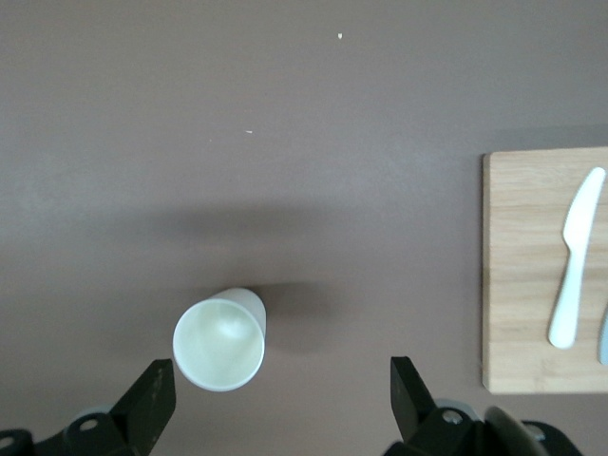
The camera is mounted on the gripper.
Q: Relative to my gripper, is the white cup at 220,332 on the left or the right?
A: left
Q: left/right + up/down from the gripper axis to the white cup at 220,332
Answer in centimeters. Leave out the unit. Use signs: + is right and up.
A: [-7.4, -6.9]
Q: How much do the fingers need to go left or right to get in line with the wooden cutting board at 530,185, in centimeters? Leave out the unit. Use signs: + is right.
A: 22.5
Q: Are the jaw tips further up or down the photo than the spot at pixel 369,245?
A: down
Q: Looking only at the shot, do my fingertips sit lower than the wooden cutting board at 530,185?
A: yes
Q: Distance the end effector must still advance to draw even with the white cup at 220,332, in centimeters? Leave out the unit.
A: 20.2
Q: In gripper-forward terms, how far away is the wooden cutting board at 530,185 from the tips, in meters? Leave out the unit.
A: 0.189
